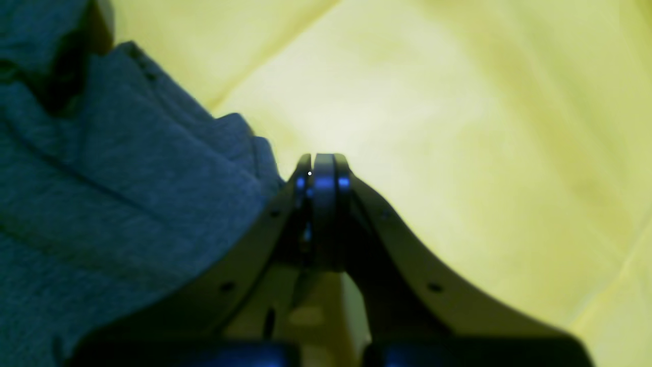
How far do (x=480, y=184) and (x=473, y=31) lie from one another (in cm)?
9.2

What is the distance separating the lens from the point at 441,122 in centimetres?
16.6

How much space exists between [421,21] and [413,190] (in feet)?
0.32

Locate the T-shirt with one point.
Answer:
(112, 204)

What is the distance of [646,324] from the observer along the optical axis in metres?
0.20

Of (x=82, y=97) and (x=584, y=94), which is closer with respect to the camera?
(x=82, y=97)

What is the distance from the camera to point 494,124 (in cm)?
17.3

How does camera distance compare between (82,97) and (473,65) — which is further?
(473,65)

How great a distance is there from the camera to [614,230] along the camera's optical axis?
7.73 inches

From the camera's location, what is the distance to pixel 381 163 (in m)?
0.16

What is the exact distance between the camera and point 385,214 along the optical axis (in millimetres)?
83

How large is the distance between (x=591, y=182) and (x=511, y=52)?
10.6cm

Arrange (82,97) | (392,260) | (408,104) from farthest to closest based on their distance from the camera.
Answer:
1. (408,104)
2. (82,97)
3. (392,260)

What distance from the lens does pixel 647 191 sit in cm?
20.1

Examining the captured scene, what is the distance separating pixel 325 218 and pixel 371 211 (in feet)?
0.06

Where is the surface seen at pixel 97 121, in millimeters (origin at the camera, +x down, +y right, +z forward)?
(-26, -96, 116)

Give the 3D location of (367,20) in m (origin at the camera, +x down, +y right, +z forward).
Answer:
(-0.091, 0.023, 0.154)

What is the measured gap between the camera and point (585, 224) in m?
0.19
